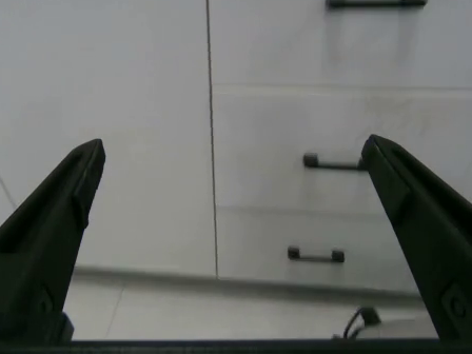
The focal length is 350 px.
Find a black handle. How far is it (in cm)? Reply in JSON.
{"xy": [410, 1], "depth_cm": 36.1}
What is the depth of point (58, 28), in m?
0.435
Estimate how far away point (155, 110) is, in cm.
48.6
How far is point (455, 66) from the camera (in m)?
0.408
